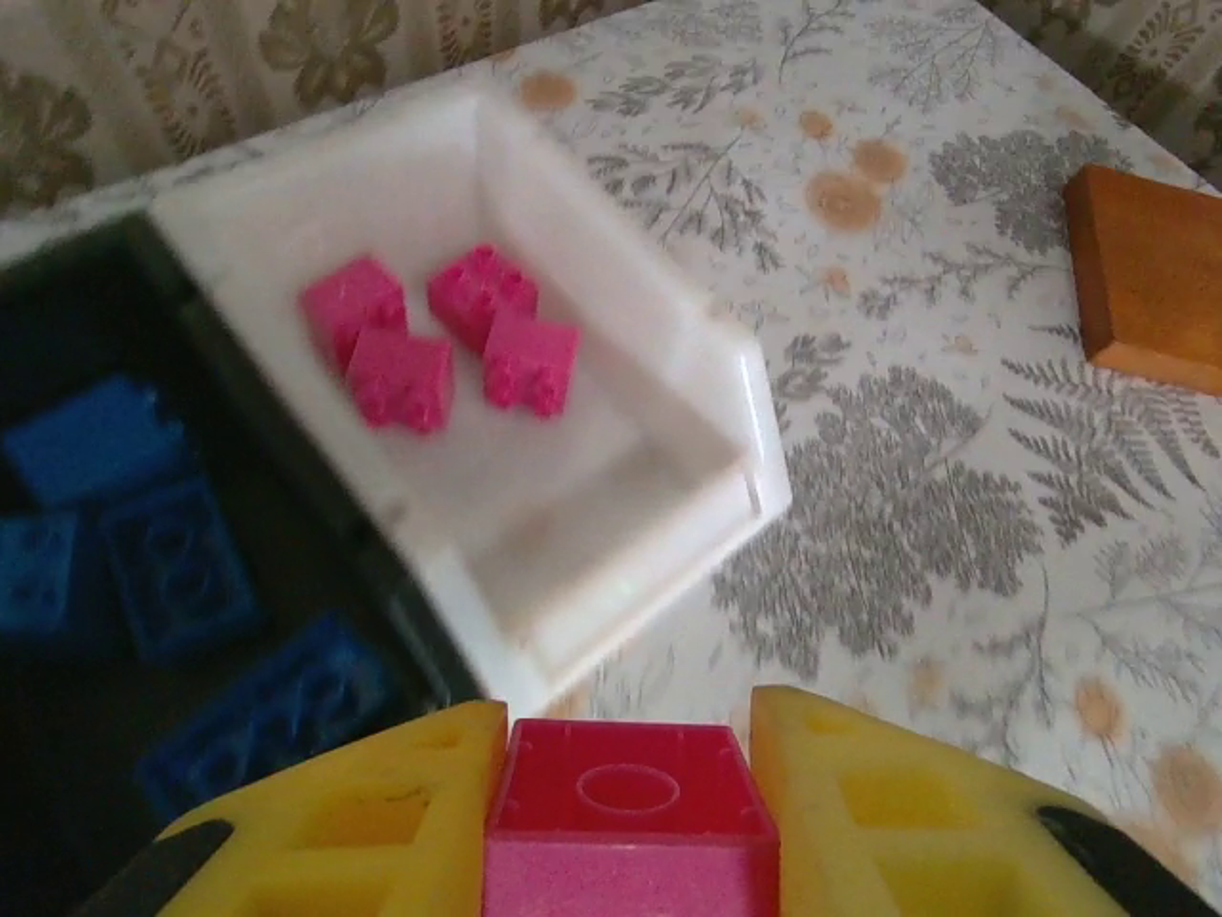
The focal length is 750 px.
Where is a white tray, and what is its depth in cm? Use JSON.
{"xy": [545, 533], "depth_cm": 26.8}
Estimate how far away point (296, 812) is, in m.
0.065
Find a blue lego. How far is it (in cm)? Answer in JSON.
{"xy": [100, 447], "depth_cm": 22.5}
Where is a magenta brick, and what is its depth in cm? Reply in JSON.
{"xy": [482, 285], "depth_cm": 28.8}
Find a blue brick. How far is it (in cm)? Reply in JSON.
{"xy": [316, 696], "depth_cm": 21.3}
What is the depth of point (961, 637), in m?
0.277
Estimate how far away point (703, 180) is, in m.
0.365
